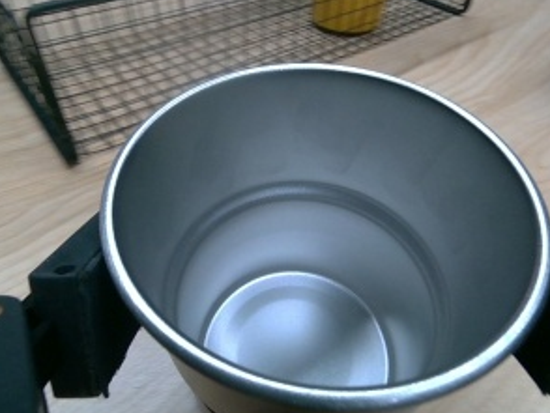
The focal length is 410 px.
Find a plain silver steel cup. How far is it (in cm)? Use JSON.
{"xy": [326, 240], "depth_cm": 12.2}
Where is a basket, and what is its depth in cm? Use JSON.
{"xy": [111, 38], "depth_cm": 32.2}
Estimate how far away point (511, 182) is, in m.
0.074
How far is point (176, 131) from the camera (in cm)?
8.5
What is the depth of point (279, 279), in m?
0.132
